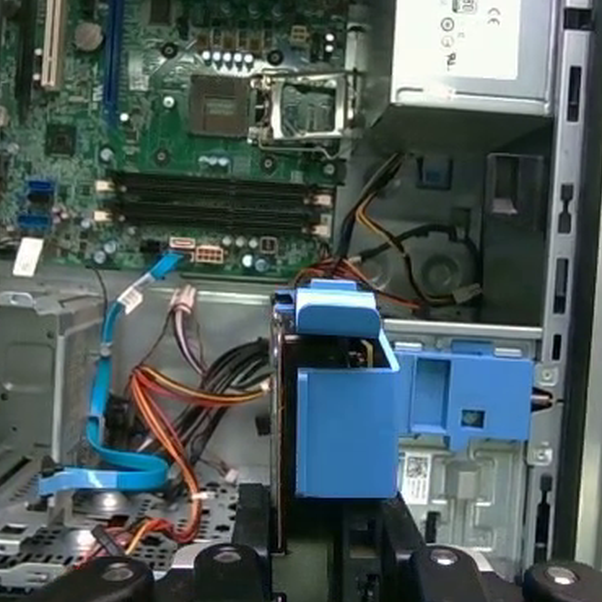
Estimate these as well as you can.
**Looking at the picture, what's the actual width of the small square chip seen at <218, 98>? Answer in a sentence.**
I'd say 42 millimeters.

